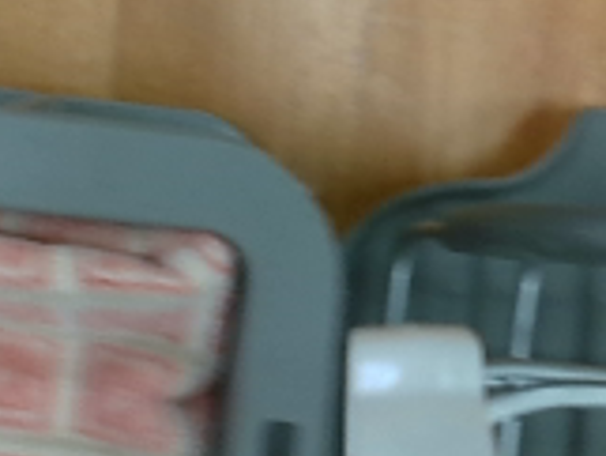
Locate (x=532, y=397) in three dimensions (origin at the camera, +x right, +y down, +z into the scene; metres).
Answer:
(0.040, 0.029, 0.200)

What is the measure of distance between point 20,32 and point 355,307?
11.1 centimetres

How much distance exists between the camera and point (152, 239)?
7.58 inches

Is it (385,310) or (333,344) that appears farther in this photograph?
(385,310)

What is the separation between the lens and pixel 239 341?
0.645 ft

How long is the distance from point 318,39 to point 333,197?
43mm

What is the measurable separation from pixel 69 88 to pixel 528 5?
12.5 centimetres

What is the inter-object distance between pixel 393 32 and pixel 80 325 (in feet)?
0.475

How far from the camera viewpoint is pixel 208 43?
30.3 cm

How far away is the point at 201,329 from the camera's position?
0.651ft

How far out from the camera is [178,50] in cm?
30.2

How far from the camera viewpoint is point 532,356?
0.979 feet

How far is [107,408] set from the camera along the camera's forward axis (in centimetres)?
20.6

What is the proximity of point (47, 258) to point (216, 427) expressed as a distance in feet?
0.157

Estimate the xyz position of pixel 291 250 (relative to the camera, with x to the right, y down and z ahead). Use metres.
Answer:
(-0.002, 0.004, 0.193)

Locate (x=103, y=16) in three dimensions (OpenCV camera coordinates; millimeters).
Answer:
(-52, -55, 299)

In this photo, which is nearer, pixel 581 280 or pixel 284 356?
pixel 284 356

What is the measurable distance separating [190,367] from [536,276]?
123 mm

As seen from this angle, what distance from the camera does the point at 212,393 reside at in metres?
0.211

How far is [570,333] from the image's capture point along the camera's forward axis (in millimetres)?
300
